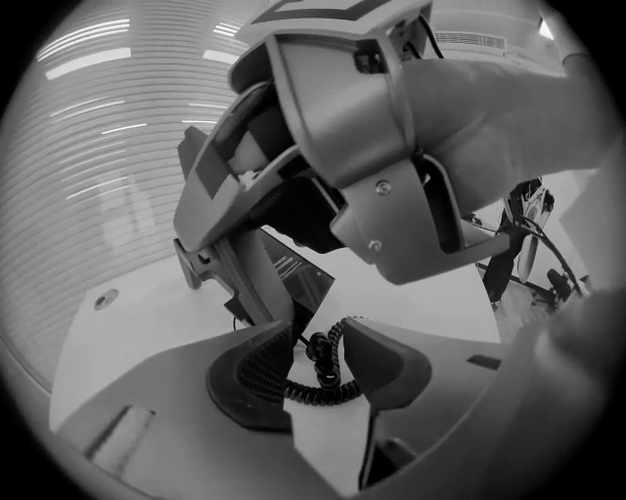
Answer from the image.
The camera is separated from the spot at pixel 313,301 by sixteen centimetres.
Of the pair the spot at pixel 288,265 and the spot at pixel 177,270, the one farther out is the spot at pixel 177,270.
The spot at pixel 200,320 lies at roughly nineteen centimetres from the camera.
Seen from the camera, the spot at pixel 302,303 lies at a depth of sixteen centimetres.
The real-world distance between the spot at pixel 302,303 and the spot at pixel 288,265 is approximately six centimetres.
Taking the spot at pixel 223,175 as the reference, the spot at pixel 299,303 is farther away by seven centimetres.
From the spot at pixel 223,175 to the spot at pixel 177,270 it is thirty-one centimetres.
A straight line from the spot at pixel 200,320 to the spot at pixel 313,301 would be nineteen centimetres long.
